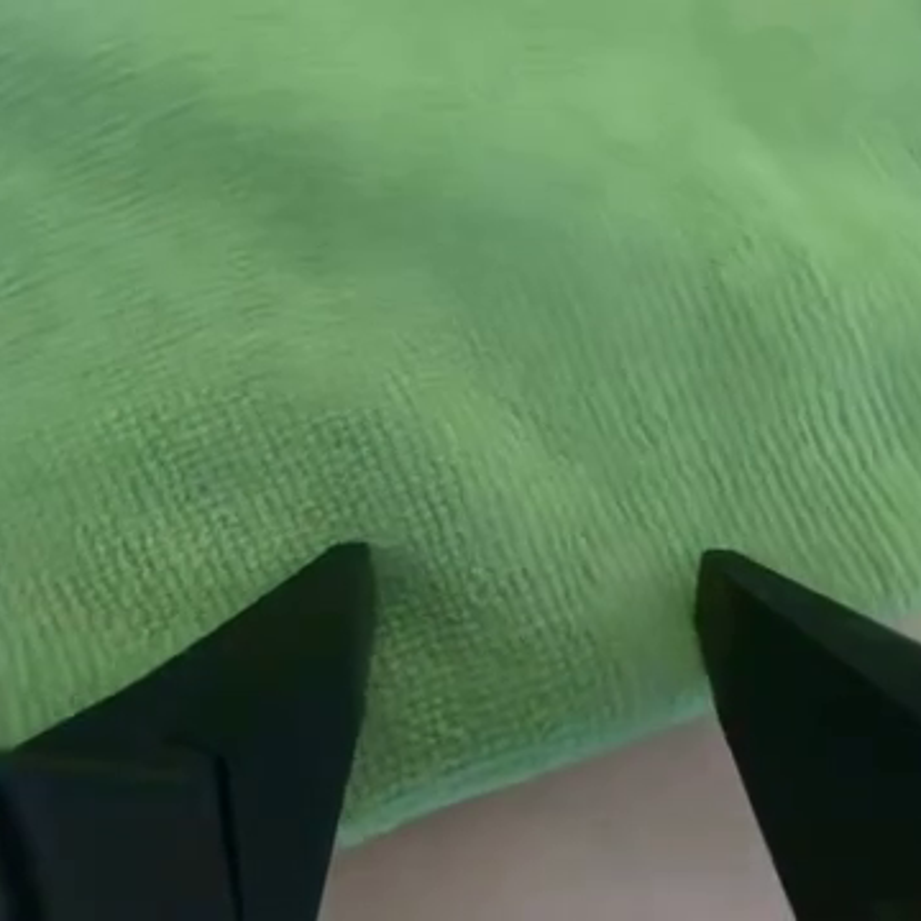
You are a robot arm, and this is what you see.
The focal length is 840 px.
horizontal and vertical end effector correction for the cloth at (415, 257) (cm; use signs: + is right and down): [-1.7, -4.1]
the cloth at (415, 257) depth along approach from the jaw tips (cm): 2.7
